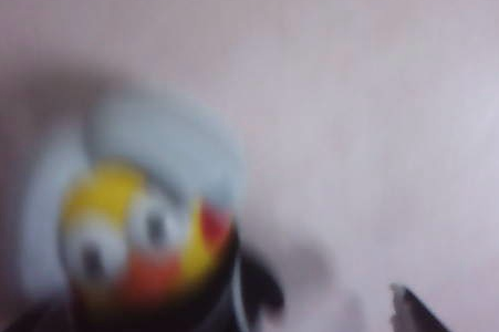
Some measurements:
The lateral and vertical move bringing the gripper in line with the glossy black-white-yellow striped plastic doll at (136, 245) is 1 centimeter left and 2 centimeters up.
